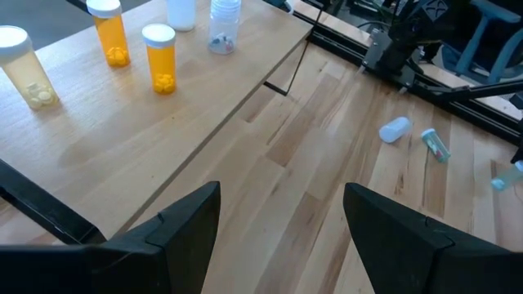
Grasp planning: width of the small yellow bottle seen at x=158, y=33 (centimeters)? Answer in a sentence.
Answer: The physical width of the small yellow bottle seen at x=158, y=33 comes out to 2.2cm.
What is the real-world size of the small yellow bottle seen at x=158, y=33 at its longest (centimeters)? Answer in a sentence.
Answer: In the real world, the longest dimension of the small yellow bottle seen at x=158, y=33 is about 6.3cm.
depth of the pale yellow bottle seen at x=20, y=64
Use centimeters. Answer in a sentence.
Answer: In camera coordinates, the pale yellow bottle seen at x=20, y=64 has a depth of 19.0cm.
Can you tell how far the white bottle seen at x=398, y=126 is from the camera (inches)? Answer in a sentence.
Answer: From the lens, the white bottle seen at x=398, y=126 is about 19.5in away.
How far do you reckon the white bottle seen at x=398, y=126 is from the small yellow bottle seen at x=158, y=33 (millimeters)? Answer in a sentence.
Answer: The distance from the white bottle seen at x=398, y=126 to the small yellow bottle seen at x=158, y=33 is 441mm.
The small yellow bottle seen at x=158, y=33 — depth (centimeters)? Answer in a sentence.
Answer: From where the picture was taken, the small yellow bottle seen at x=158, y=33 is about 21.9cm away.
